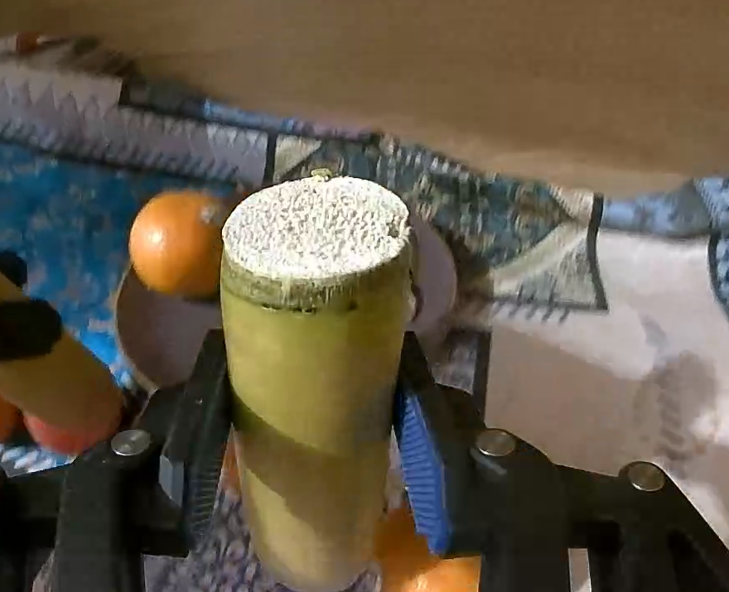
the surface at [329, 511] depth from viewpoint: 4 in
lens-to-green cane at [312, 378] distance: 3 in
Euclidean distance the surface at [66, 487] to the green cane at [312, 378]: 2 in
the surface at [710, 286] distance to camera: 12 in
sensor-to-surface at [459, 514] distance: 3 in
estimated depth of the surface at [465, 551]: 3 in
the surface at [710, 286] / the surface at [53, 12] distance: 23 in
